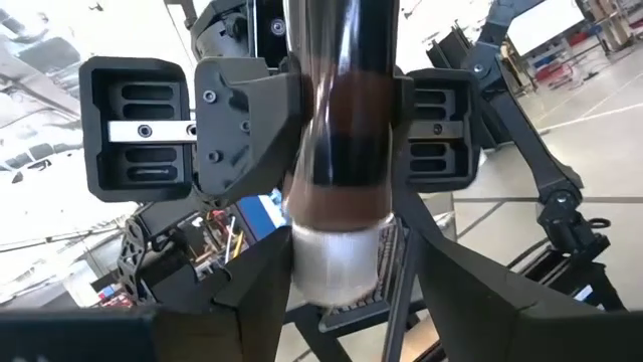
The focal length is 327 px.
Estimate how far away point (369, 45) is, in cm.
7.3
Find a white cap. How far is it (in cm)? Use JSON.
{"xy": [337, 265], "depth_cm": 8.8}
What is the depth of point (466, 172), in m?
0.173
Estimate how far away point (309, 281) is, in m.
0.092
